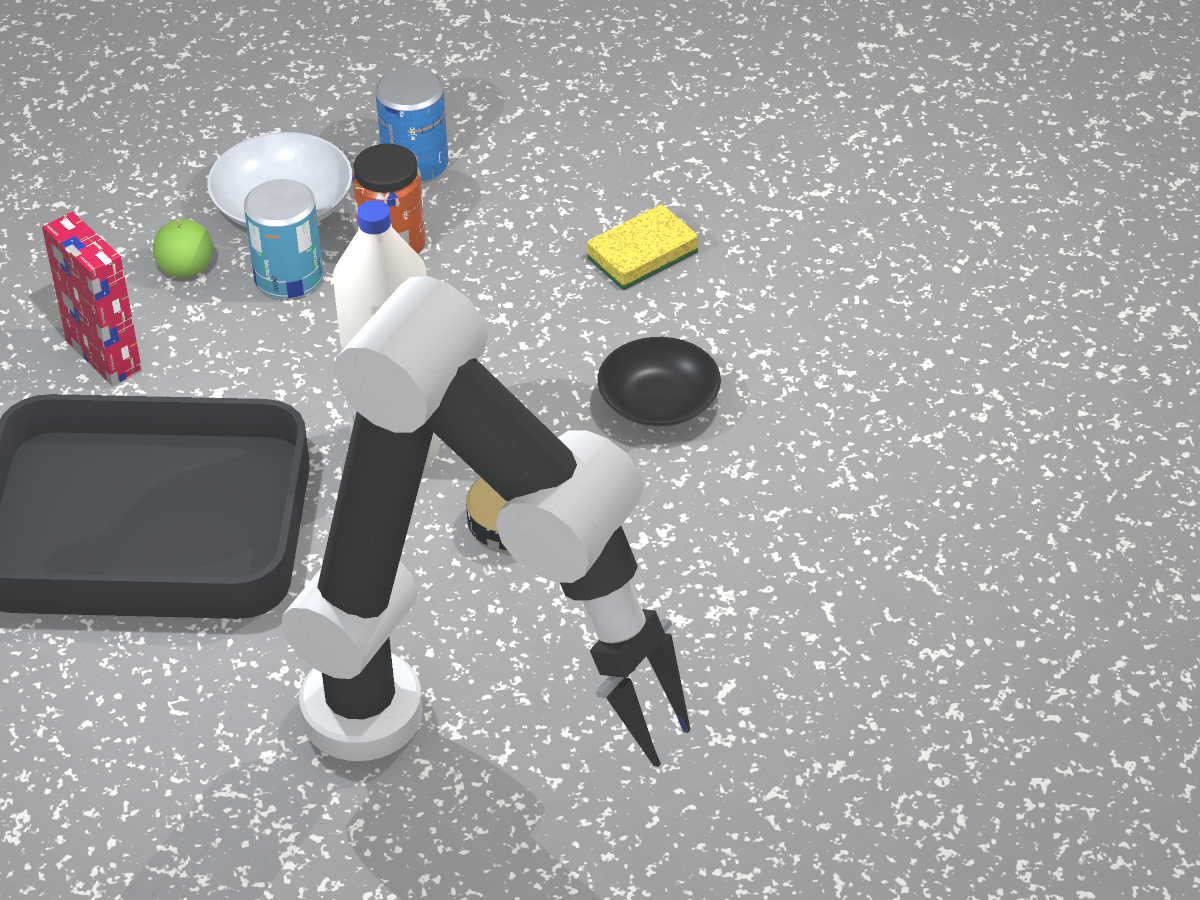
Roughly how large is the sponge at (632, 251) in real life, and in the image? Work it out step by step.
True size ≈ 10.8 cm
Edges: (599, 268), (686, 225)
Size in pixels = √((686 − 599)² + (268 − 225)²) = 97 px
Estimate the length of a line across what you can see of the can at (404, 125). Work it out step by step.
True size ≈ 7.2 cm
Edges: (379, 127), (445, 122)
Size in pixels = √((445 − 379)² + (127 − 122)²) = 66 px
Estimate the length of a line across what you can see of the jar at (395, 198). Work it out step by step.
True size ≈ 7.0 cm
Edges: (355, 202), (422, 196)
Size in pixels = √((422 − 355)² + (202 − 196)²) = 67 px
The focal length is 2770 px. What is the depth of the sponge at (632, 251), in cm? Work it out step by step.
Depth = focal length × true size / size in pixels = 2770 × 10.8 / 97 = 308.4 cm
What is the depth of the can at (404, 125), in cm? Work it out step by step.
Depth = focal length × true size / size in pixels = 2770 × 7.2 / 66 = 302.2 cm
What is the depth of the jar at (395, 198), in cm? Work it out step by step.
Depth = focal length × true size / size in pixels = 2770 × 7.0 / 67 = 289.4 cm
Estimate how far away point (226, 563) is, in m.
2.67
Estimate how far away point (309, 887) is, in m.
2.41
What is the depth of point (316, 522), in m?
2.71
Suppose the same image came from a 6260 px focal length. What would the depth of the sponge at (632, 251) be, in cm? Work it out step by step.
Depth = focal length × true size / size in pixels = 6260 × 10.8 / 97 = 697.0 cm
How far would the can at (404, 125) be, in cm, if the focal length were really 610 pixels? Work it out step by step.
Depth = focal length × true size / size in pixels = 610 × 7.2 / 66 = 66.5 cm
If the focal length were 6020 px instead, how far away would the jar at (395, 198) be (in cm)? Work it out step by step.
Depth = focal length × true size / size in pixels = 6020 × 7.0 / 67 = 629.0 cm
